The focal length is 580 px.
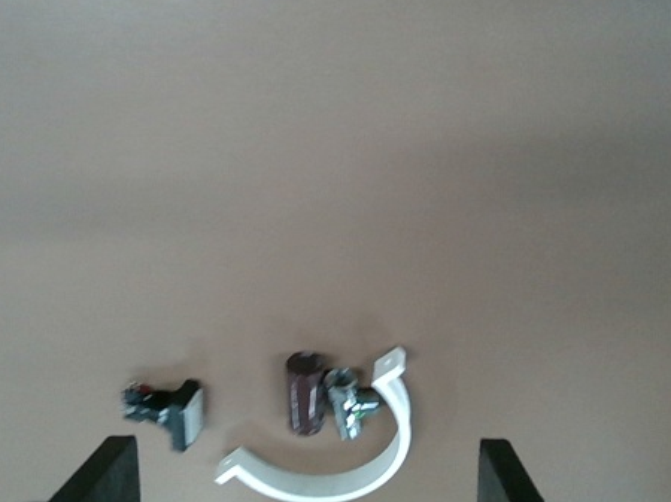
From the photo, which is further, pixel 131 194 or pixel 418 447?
pixel 418 447

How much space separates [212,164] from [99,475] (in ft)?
0.923

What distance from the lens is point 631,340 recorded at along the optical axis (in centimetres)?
42.5

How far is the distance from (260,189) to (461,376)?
0.696ft

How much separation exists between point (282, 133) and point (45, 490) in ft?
1.382

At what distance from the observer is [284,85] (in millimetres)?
359

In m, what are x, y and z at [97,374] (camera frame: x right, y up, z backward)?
(-0.195, -0.102, -0.475)

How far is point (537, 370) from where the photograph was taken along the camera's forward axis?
442mm

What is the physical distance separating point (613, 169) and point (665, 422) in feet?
0.748

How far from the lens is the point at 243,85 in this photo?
0.361 m

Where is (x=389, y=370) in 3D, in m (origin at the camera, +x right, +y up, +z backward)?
(0.040, -0.088, -0.428)

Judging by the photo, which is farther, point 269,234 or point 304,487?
point 304,487

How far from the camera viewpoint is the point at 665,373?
0.436m

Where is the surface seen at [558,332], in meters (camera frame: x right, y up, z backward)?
(0.166, -0.061, -0.426)

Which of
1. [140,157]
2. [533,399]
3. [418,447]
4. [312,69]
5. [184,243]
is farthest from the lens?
[418,447]

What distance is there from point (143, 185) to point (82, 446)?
264 mm

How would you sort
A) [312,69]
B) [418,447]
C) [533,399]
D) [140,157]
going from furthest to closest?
[418,447] → [533,399] → [140,157] → [312,69]

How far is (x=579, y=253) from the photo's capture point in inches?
15.60

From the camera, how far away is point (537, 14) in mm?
330

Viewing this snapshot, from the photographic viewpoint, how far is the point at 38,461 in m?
0.525

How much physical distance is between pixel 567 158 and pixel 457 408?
21.7 centimetres

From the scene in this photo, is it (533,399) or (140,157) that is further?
(533,399)

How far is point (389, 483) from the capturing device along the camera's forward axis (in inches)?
19.99
